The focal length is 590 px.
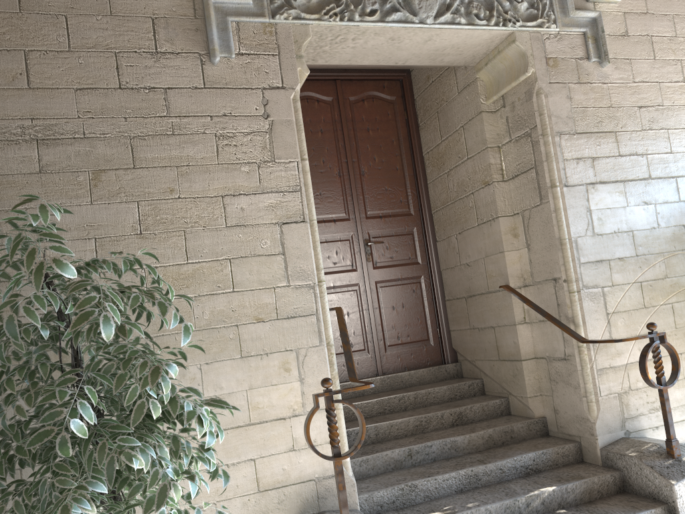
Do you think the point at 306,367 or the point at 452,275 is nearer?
the point at 306,367

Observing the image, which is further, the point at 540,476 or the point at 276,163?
the point at 540,476

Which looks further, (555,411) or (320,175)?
(320,175)

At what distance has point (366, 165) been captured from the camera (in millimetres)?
4015

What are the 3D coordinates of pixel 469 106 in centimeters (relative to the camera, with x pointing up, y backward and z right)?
(106, -351, 75)

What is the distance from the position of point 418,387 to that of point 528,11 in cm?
223

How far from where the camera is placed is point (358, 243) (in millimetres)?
3930

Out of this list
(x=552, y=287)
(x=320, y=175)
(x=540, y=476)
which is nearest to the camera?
(x=540, y=476)

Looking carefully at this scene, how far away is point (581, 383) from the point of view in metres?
2.99

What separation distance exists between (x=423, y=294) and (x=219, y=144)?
199cm

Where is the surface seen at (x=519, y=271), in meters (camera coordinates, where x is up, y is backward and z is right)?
(0.07, -3.35, 1.00)

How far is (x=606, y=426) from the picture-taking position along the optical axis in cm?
295

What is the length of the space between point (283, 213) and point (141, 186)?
59cm

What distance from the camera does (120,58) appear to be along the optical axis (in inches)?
95.0

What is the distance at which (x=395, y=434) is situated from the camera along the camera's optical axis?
129 inches

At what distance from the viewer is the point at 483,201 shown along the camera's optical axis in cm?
347

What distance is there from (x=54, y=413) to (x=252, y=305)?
115cm

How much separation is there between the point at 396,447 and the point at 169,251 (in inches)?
60.0

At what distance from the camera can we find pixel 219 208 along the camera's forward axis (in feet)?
8.11

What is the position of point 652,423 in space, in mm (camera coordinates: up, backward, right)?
(-712, -3045, 1593)

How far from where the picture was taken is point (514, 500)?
2.62m

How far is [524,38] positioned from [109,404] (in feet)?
8.72

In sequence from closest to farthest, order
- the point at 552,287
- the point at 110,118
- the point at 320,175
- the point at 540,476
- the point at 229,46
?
the point at 110,118, the point at 229,46, the point at 540,476, the point at 552,287, the point at 320,175
